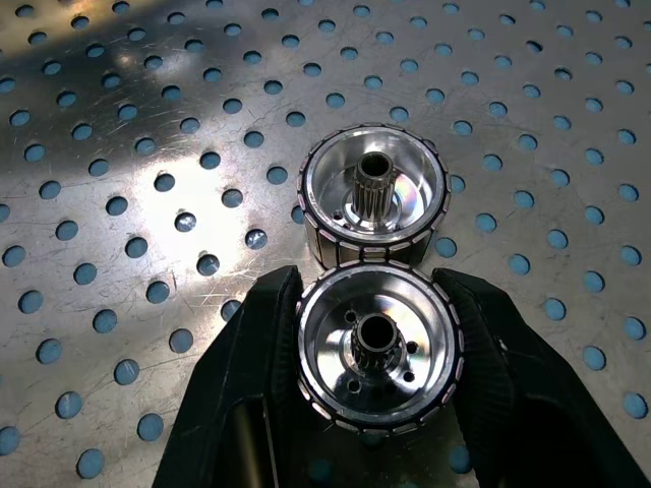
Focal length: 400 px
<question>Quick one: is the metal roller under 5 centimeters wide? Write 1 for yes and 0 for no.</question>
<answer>1</answer>
